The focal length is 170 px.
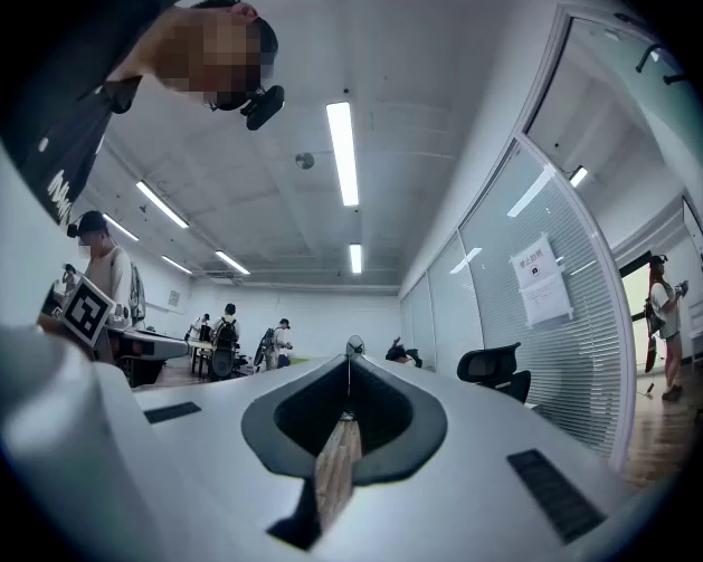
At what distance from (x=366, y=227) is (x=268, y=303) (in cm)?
393.5

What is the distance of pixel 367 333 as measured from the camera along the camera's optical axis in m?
4.69

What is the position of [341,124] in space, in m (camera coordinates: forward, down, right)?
(1.120, -1.329, -0.085)

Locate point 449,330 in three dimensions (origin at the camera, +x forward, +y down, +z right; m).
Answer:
(1.862, 0.606, 1.193)

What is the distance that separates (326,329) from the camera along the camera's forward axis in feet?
15.80

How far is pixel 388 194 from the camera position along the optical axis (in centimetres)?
277.8

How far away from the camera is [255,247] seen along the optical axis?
4619mm

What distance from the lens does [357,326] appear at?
4785mm

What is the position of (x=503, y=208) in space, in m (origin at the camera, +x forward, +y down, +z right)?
(0.956, -0.535, 1.146)

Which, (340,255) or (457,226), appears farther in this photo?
(340,255)

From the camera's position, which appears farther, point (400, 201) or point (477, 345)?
point (400, 201)

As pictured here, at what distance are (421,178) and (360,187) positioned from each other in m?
1.03

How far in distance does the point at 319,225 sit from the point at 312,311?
259.3cm

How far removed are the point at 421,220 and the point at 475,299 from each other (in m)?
1.89

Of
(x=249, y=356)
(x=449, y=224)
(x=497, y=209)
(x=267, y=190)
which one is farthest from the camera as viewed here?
(x=249, y=356)

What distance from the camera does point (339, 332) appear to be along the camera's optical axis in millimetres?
4767

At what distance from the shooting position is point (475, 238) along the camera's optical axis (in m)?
1.36

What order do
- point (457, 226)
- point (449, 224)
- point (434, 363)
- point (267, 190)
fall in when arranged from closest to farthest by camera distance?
1. point (457, 226)
2. point (449, 224)
3. point (434, 363)
4. point (267, 190)

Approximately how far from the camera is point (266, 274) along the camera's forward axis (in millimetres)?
5317

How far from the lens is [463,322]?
1.58 metres

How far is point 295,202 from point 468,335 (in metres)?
3.50

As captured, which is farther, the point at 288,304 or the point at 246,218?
the point at 288,304

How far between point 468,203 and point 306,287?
14.543 ft
